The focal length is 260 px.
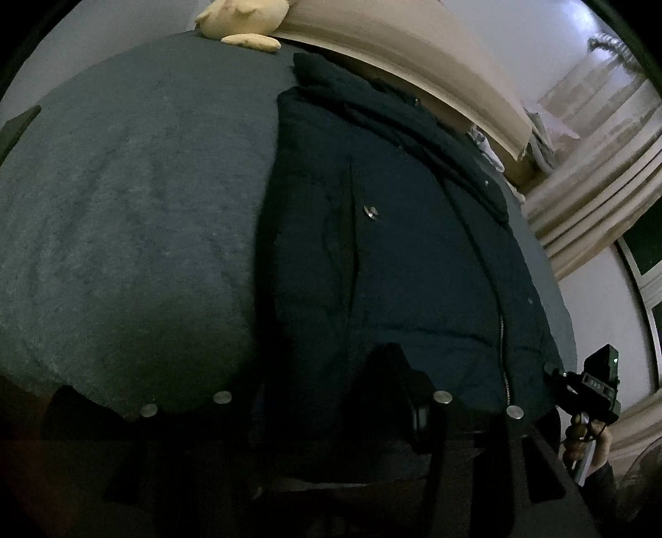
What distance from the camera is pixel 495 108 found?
589 millimetres

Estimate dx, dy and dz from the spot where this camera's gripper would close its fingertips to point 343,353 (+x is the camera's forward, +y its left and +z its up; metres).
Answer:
(0.002, -0.008, -0.002)

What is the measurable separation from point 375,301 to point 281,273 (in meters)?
0.063

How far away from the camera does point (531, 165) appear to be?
1.184m

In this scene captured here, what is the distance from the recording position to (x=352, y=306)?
15.4 centimetres

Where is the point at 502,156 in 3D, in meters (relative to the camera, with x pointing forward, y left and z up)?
(1.208, -1.116, 0.815)

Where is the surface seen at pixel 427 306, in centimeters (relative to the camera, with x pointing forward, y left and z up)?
(18.6, -7.5, -1.7)

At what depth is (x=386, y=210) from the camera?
8.44 inches

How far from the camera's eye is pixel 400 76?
1.803ft

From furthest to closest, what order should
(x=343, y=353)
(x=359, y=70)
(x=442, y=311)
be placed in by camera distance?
1. (x=359, y=70)
2. (x=442, y=311)
3. (x=343, y=353)

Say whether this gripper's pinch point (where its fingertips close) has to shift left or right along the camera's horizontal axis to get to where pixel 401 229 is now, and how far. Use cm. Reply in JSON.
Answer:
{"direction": "right", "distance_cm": 6.3}

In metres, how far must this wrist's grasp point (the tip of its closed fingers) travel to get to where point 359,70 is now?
0.821

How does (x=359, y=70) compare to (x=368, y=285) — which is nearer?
(x=368, y=285)

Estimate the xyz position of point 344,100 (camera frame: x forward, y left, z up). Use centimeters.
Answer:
(26.4, -1.9, 23.3)

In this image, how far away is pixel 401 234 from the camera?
0.210 m

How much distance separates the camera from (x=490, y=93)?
559mm

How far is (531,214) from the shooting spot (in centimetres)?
122.2

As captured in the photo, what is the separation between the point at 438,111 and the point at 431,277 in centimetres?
81.5

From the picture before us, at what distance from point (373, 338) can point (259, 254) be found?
0.286 ft

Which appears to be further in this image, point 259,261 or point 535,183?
point 535,183

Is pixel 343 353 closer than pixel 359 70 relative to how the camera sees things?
Yes

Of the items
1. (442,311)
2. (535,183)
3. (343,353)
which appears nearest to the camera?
(343,353)

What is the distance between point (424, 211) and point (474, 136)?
47.67 inches

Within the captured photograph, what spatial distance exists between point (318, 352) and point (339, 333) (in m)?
0.017

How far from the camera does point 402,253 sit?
0.199 meters

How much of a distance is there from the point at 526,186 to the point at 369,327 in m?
1.926
